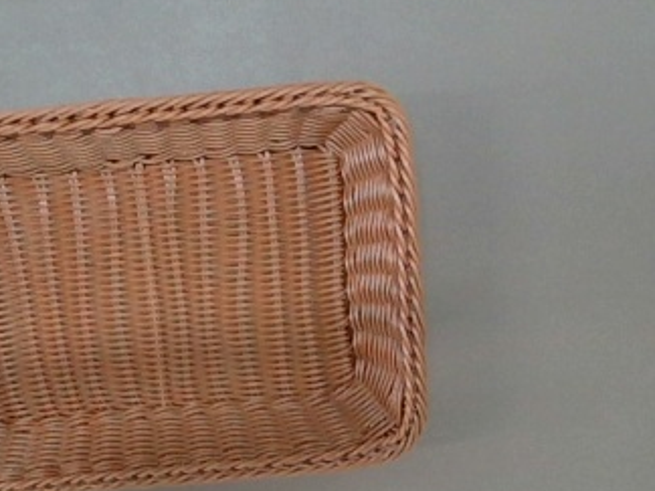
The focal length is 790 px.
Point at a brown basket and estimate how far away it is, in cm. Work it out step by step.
Pixel: (132, 291)
Endpoints: (124, 102), (158, 484)
Size in the image = √((158 − 124)² + (484 − 102)²) = 384 px
Physical size ≈ 24.0 cm
Depth = focal length × physical size ÷ size in the image = 790 × 24.0 ÷ 384 = 49.4 cm
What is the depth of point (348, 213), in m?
0.53
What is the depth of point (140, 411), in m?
0.55
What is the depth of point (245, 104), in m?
0.47
